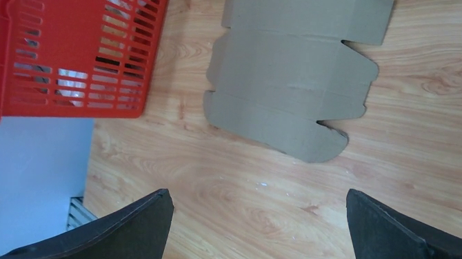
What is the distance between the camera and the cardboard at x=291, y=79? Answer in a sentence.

The photo places the cardboard at x=291, y=79 at a depth of 36.7 cm.

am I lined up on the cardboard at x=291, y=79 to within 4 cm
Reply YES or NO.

NO

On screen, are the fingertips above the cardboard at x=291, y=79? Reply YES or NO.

NO.

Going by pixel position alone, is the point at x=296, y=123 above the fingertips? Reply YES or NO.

YES.

